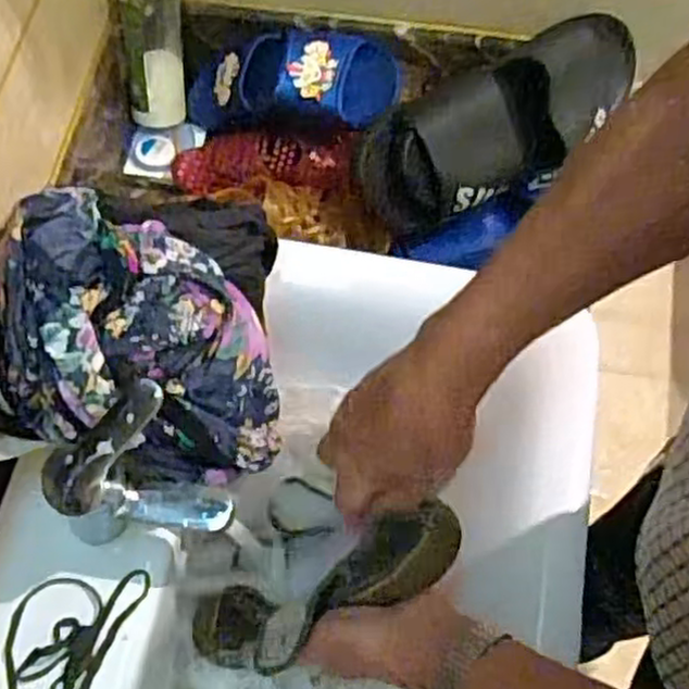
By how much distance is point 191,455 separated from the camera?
21.60 inches

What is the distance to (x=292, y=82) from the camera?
76.4cm

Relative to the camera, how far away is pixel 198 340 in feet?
1.75

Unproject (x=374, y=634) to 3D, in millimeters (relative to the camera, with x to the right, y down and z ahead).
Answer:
(20, 196, 514)

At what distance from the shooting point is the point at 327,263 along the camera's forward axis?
2.379 ft

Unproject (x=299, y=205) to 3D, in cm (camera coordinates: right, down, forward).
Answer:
(-4.5, -12.7, 76.4)

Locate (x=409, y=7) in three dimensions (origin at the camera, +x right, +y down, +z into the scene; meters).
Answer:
(0.061, -0.330, 0.833)

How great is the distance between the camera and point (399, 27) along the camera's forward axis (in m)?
0.85

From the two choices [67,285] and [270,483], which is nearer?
[67,285]

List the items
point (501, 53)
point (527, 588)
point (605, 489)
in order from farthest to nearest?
point (605, 489), point (501, 53), point (527, 588)

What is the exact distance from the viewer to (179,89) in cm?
87.7

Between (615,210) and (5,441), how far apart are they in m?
0.42

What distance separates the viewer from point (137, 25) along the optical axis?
836 millimetres

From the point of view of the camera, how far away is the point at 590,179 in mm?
443

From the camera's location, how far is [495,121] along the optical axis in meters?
0.74

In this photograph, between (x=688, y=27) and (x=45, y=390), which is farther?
(x=688, y=27)

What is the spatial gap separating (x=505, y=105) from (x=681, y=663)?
0.49 meters

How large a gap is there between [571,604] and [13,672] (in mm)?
428

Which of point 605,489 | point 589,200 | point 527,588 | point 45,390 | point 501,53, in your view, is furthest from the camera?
point 605,489

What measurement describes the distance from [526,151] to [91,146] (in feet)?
1.48

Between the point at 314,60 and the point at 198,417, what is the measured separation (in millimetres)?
392

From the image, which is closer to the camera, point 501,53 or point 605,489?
point 501,53
